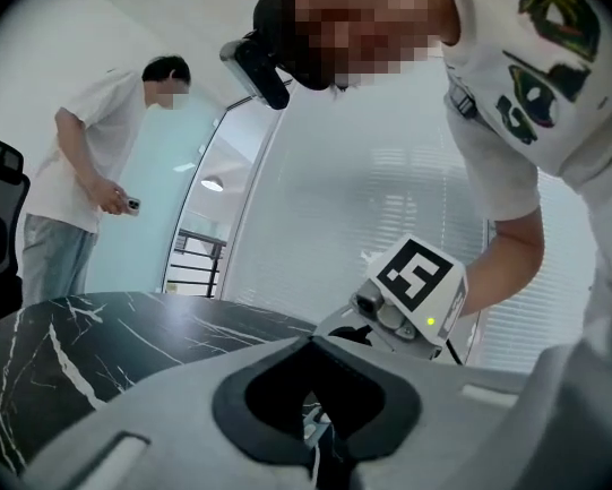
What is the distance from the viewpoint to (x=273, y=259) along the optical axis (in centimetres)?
79.0

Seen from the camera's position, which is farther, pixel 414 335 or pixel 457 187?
pixel 457 187

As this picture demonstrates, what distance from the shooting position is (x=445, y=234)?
504mm

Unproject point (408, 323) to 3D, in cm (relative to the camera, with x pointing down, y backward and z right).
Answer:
(7.3, -13.6, 9.7)

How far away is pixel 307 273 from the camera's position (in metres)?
0.703

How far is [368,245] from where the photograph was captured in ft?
2.033

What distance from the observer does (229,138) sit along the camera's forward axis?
6.377 ft

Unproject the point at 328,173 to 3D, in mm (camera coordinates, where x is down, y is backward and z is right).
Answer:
(-332, -762, 103)

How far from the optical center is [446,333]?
0.118 meters

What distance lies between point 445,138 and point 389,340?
86.8cm

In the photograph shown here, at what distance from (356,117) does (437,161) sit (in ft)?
1.532

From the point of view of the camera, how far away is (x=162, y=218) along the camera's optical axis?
1.320m

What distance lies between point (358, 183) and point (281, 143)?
1.886 feet

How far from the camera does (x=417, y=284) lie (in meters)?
0.140

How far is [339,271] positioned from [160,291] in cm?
177.1

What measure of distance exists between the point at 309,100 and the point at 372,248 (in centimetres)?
105.2

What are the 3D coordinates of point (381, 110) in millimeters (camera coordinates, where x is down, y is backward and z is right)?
(-696, -711, 379)

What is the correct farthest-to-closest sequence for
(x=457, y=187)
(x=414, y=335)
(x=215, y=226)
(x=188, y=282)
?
(x=215, y=226) → (x=188, y=282) → (x=457, y=187) → (x=414, y=335)

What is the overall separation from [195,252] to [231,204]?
0.827 metres

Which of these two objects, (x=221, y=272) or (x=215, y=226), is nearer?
(x=221, y=272)

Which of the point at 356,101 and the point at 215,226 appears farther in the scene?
the point at 215,226

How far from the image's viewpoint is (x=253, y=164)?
98.2 cm

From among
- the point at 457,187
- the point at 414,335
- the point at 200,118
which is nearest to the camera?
the point at 414,335
